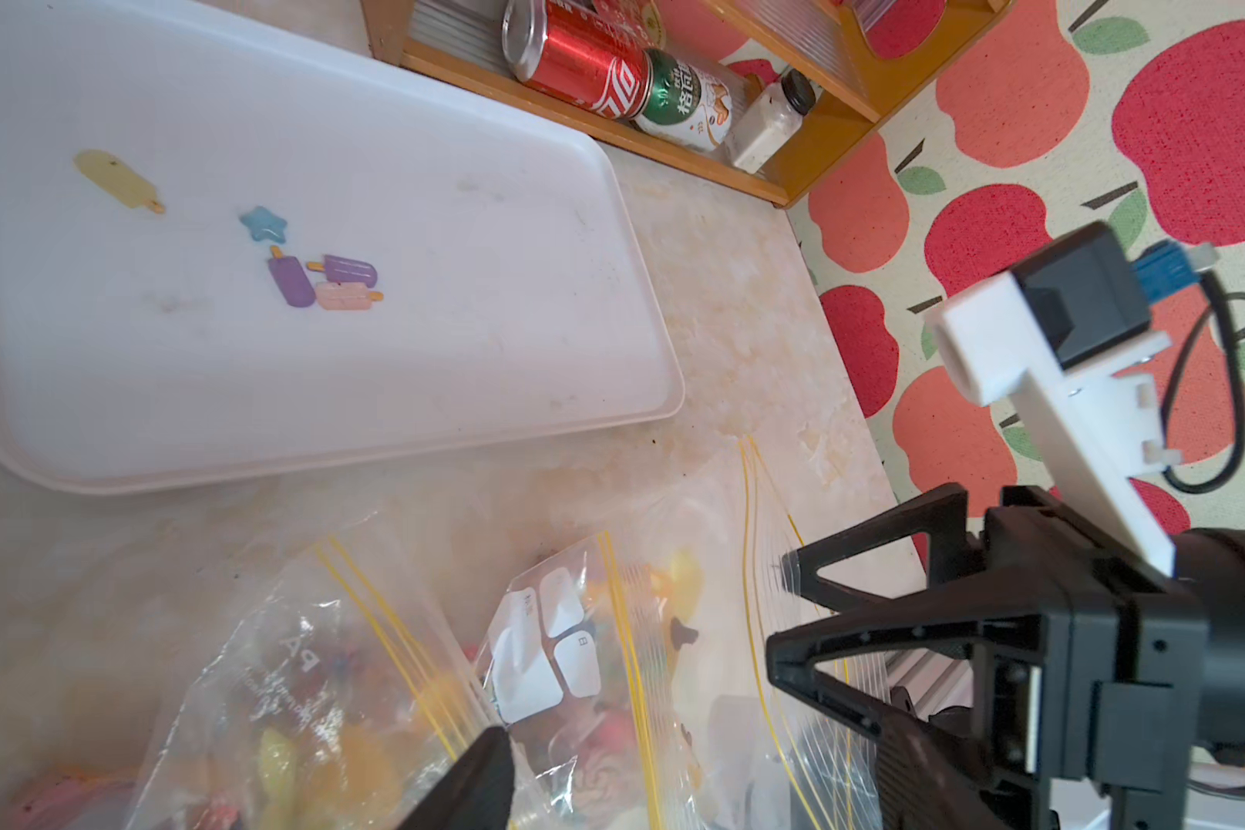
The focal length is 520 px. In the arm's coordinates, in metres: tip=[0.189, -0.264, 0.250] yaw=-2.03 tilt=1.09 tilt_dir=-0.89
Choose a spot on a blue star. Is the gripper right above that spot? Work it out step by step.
Blue star: pixel (268, 226)
Going straight down, the gripper lands at: (387, 738)
Gap right in the image: about -0.121 m
Gap up in the image: about 0.244 m
Image right, in the arm's axes = (cos(yaw), sin(yaw)) = (cos(-2.03), sin(-2.03)) = (-0.443, -0.896)
Image up, in the arm's axes = (-sin(yaw), cos(yaw)) = (0.896, -0.443)
Move = gap right * image right + gap up * image up = -0.121 * (-0.443, -0.896) + 0.244 * (0.896, -0.443) = (0.272, 0.000) m
Target = tip + move = (0.189, -0.264) + (0.272, 0.000) = (0.461, -0.264) m
Distance to move = sqrt(0.272^2 + 0.000^2) = 0.272 m
Lined up (within 0.02 m)? 0.272 >= 0.02, so no
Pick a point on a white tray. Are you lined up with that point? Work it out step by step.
White tray: pixel (155, 374)
Going straight down, the gripper lands at: (387, 738)
Gap right in the image: about -0.135 m
Gap up in the image: about 0.144 m
Image right, in the arm's axes = (cos(yaw), sin(yaw)) = (cos(-2.03), sin(-2.03)) = (-0.443, -0.896)
Image up, in the arm's axes = (-sin(yaw), cos(yaw)) = (0.896, -0.443)
Move = gap right * image right + gap up * image up = -0.135 * (-0.443, -0.896) + 0.144 * (0.896, -0.443) = (0.189, 0.057) m
Target = tip + move = (0.189, -0.264) + (0.189, 0.057) = (0.378, -0.207) m
Distance to move = sqrt(0.189^2 + 0.057^2) = 0.197 m
Lined up (within 0.02 m)? 0.197 >= 0.02, so no
